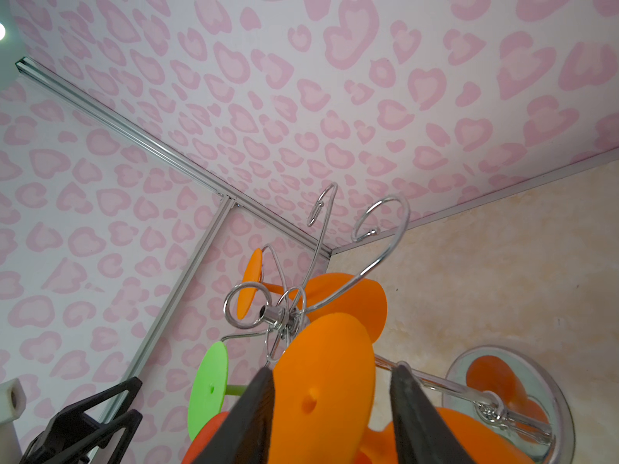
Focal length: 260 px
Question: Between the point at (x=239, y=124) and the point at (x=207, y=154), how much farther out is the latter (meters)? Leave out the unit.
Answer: 0.152

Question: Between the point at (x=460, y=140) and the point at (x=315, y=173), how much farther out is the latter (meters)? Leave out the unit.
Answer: 0.227

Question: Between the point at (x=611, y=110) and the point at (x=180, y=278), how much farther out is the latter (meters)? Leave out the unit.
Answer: 0.436

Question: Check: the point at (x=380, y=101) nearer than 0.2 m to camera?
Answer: No.

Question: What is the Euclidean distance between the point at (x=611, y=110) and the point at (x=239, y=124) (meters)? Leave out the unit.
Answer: 0.651

